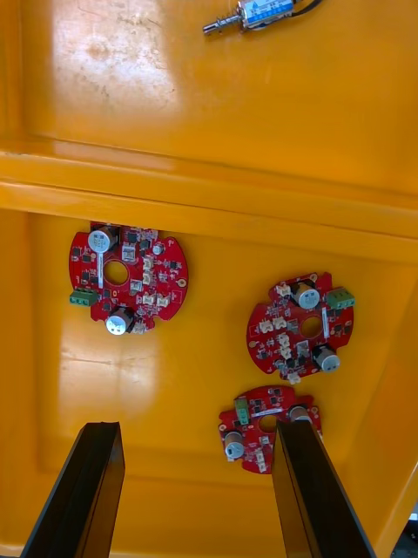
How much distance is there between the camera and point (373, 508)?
29.0 cm

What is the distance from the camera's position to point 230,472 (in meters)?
0.337

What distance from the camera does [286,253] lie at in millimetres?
257

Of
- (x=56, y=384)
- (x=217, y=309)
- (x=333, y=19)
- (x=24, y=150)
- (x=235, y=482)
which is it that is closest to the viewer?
(x=24, y=150)

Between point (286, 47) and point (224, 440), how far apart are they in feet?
1.015

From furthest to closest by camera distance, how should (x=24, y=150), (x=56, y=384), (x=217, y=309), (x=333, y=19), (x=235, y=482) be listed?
(x=235, y=482)
(x=56, y=384)
(x=217, y=309)
(x=333, y=19)
(x=24, y=150)

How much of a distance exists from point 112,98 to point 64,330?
0.590ft

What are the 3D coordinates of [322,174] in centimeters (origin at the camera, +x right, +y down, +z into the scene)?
(8.5, -6.7, 23.9)

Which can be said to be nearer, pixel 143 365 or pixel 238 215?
pixel 238 215

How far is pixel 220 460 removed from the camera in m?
0.332

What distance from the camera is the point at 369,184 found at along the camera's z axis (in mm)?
242

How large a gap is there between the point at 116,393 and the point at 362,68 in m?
0.310

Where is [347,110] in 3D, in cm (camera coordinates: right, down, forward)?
(9.7, -10.6, 22.5)

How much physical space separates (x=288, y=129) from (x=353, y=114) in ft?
0.143

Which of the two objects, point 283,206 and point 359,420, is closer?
point 283,206

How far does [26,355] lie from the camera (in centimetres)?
27.3

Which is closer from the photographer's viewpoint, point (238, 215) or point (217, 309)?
point (238, 215)

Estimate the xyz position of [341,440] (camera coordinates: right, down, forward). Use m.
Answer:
(0.136, 0.163, 0.326)

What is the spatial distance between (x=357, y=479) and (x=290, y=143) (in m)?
0.305

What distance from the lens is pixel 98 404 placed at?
12.09 inches

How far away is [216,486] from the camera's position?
34.2cm

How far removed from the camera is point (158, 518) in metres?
0.311

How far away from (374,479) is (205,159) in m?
0.302
